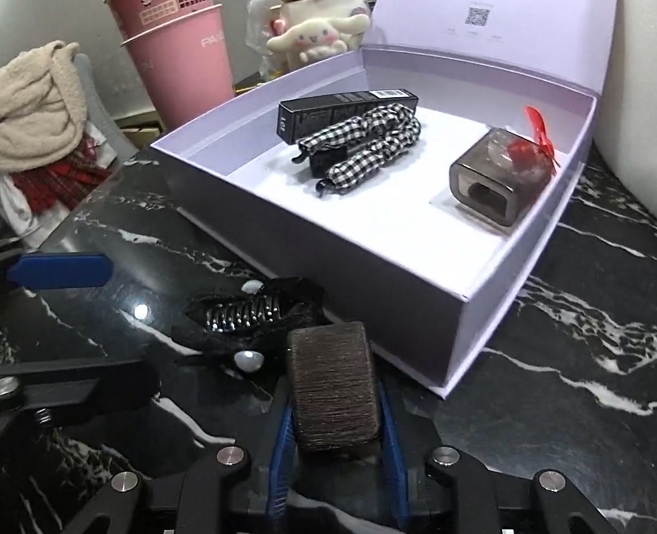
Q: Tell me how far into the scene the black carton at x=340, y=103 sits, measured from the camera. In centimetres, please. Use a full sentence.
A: From the lens, the black carton at x=340, y=103 is about 22 centimetres away.
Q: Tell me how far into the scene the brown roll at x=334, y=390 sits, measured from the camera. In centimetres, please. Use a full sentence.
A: From the lens, the brown roll at x=334, y=390 is about 10 centimetres away.
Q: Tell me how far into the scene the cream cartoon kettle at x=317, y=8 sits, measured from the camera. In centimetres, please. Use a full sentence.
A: From the lens, the cream cartoon kettle at x=317, y=8 is about 27 centimetres away.
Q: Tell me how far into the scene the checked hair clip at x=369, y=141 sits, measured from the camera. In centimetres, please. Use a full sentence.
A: From the lens, the checked hair clip at x=369, y=141 is about 22 centimetres away.
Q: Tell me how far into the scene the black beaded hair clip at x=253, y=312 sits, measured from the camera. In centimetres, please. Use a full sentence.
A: From the lens, the black beaded hair clip at x=253, y=312 is about 14 centimetres away.
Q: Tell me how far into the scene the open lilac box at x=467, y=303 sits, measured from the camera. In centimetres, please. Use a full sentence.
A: From the lens, the open lilac box at x=467, y=303 is about 9 centimetres away.
